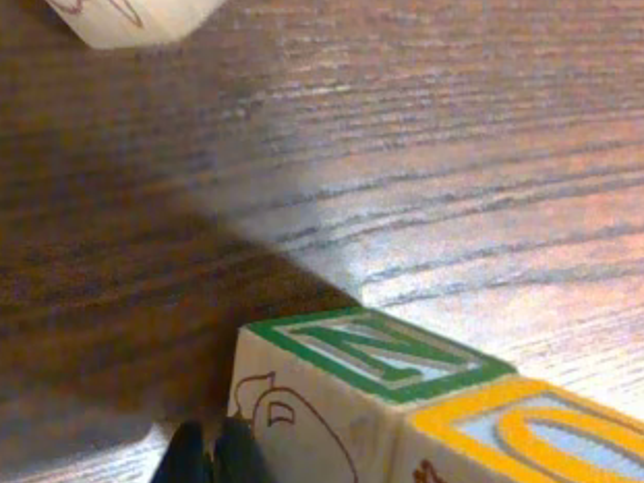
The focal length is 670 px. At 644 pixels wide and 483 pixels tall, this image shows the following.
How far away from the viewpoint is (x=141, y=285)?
9.5 cm

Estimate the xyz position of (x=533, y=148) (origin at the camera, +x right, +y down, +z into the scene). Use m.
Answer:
(0.040, -0.018, 0.137)

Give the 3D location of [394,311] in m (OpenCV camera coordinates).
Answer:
(0.013, 0.013, 0.126)

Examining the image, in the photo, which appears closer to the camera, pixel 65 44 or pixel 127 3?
pixel 127 3

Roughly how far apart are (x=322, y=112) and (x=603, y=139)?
72mm

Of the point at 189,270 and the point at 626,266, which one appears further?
the point at 626,266

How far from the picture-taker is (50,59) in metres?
0.080

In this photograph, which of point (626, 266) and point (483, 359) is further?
point (626, 266)

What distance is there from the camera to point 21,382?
0.088m

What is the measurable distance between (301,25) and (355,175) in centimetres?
2.6

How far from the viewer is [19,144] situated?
0.264ft

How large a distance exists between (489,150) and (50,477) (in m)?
0.094

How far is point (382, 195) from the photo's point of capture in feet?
0.385

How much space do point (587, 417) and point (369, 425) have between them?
27mm

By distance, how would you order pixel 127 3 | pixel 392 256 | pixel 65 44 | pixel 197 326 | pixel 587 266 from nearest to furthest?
pixel 127 3 < pixel 65 44 < pixel 197 326 < pixel 392 256 < pixel 587 266

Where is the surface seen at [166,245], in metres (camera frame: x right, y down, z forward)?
(-0.023, 0.001, 0.096)

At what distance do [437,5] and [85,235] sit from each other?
0.069 metres

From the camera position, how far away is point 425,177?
0.402 ft

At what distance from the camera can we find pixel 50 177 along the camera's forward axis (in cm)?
8.4

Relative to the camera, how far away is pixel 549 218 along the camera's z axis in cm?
14.5

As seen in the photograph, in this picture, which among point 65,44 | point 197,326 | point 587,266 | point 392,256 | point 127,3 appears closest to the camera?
point 127,3

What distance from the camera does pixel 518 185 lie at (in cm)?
13.7
